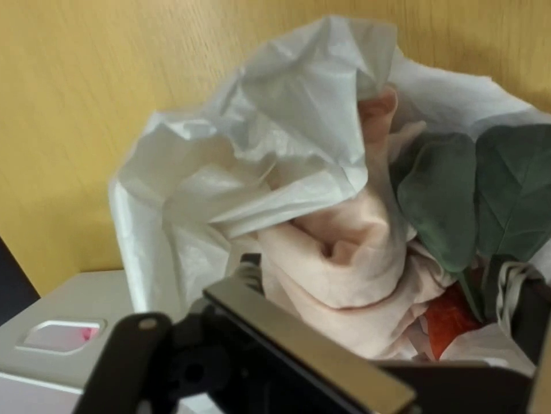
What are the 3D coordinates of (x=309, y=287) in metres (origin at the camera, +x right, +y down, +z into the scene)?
(0.018, 0.042, 0.218)

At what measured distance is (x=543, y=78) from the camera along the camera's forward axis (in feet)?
0.741

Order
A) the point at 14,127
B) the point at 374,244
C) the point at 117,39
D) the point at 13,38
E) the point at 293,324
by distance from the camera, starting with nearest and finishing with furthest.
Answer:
the point at 293,324 → the point at 374,244 → the point at 117,39 → the point at 13,38 → the point at 14,127

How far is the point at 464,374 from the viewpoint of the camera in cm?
8.3

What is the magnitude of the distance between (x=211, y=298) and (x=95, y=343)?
34.8cm

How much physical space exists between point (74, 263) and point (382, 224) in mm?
458

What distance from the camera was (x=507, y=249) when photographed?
228mm

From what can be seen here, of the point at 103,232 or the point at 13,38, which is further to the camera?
the point at 103,232

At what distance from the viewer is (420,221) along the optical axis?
211mm

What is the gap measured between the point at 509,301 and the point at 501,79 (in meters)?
0.159

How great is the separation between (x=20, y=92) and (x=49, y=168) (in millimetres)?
82

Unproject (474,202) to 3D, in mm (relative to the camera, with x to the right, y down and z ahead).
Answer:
(113, -3, 233)

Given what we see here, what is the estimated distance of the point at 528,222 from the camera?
22.1 cm

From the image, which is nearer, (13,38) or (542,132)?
(542,132)

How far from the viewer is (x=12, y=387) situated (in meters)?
0.431

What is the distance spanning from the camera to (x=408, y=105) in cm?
25.0

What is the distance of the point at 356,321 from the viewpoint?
22.7cm

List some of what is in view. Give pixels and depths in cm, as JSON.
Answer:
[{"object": "pale pink cloth", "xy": [334, 276], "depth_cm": 20.7}]
